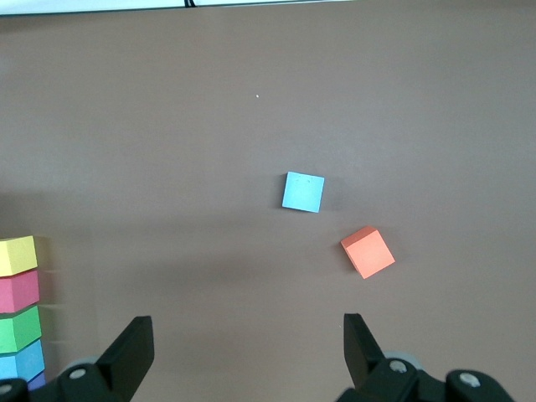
Query: If someone pokes the right side of the light blue block near (x=304, y=188) from the camera's perspective, does it slide closer or farther with respect to the yellow block near (x=18, y=251)? Answer in JSON.
Result: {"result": "closer"}
Query: If the image is turned a quarter turn clockwise, does the orange cube near (x=365, y=247) end up higher or lower than the yellow block near (x=18, y=251)? Answer in JSON.
Result: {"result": "lower"}
Query: In a y-up frame laid over the photo, is the y component of the offset vector from the light blue block near (x=304, y=188) toward the yellow block near (x=18, y=251) negative or positive? Answer in JSON.
Result: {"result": "negative"}
